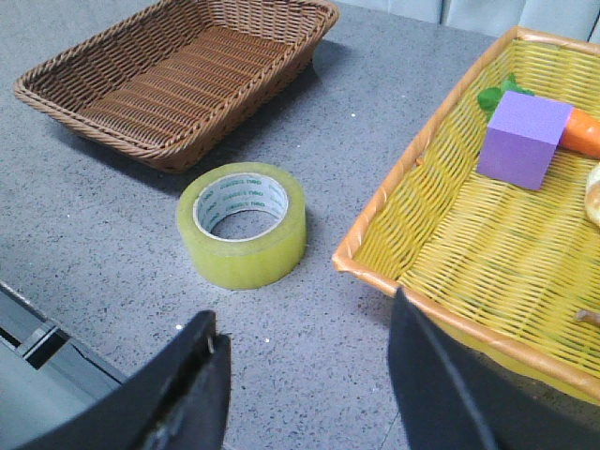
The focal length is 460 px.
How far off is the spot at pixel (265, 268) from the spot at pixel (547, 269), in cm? 23.0 centimetres
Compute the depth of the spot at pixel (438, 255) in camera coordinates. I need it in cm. 39.1 centimetres
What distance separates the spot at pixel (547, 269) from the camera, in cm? 37.9 centimetres
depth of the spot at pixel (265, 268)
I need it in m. 0.379 metres
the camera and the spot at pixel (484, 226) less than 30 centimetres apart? No
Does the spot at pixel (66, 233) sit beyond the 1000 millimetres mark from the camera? No
